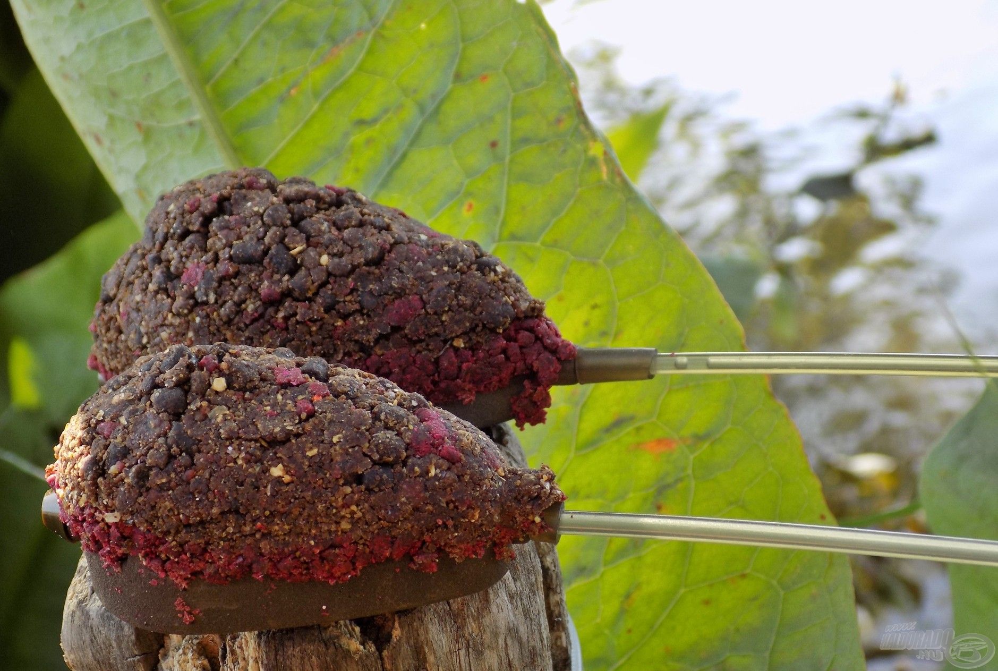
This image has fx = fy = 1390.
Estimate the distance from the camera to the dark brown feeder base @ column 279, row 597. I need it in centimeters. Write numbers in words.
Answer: sixteen centimetres
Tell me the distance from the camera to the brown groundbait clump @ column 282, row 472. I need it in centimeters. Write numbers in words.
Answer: sixteen centimetres
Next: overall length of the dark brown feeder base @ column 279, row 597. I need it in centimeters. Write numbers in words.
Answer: five centimetres
